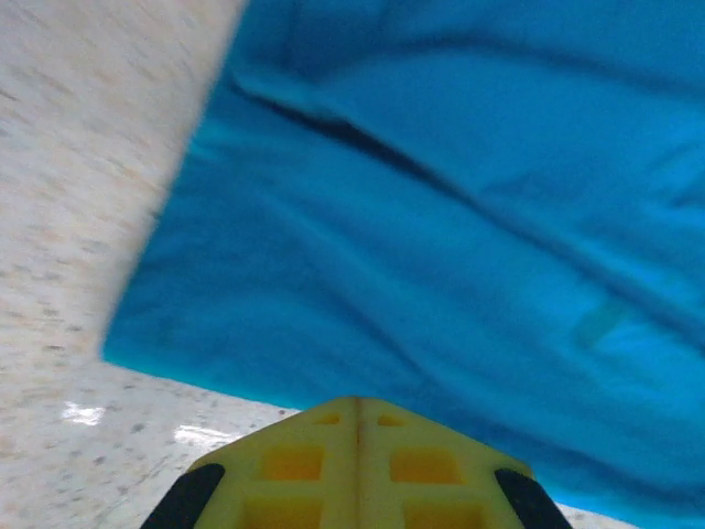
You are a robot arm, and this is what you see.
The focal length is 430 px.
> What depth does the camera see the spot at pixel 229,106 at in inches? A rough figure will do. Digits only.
6
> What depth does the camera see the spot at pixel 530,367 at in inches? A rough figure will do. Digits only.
7
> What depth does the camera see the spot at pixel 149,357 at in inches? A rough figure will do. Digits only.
6
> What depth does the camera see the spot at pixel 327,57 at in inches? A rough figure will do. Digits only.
6
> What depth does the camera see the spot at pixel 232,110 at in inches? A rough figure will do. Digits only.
6
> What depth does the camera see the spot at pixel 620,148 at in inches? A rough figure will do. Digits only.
7
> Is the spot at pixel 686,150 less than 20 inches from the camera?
yes
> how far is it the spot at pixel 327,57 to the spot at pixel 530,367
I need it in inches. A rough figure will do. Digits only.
6
